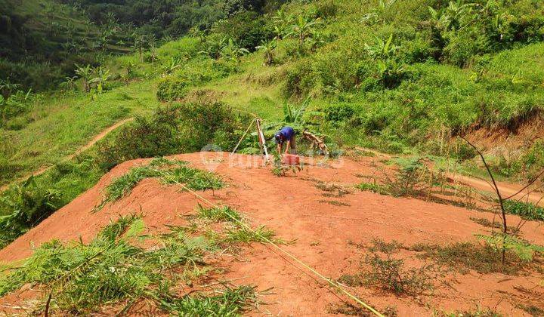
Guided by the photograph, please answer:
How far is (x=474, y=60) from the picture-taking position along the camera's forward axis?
45.8 ft

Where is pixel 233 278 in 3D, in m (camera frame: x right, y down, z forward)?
(-0.34, 1.06, 3.37)

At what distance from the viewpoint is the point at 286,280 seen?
132 inches

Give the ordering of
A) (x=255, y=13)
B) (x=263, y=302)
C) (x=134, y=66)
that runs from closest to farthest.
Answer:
1. (x=263, y=302)
2. (x=255, y=13)
3. (x=134, y=66)

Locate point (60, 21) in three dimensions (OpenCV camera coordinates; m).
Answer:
(-33.00, -21.43, 59.50)

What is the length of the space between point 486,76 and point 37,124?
79.3 ft

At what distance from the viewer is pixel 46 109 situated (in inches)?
1085

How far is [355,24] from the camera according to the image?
21844 millimetres

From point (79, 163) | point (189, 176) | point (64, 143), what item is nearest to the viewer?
point (189, 176)

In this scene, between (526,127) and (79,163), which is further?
(79,163)

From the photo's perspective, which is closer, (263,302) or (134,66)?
(263,302)

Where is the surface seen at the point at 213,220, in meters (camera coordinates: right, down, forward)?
(-0.71, 0.76, 4.62)

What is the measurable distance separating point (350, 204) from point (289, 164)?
2485 millimetres

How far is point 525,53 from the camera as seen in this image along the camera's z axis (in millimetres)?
13023

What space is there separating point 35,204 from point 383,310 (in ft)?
33.3

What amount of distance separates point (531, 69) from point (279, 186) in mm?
10237

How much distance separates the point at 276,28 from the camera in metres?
25.3

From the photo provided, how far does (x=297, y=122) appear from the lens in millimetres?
12422

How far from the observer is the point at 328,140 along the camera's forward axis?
12133 millimetres

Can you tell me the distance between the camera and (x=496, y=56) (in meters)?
13.4

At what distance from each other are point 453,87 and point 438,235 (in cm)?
963

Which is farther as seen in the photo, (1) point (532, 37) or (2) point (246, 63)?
(2) point (246, 63)

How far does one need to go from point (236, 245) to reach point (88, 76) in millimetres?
33651
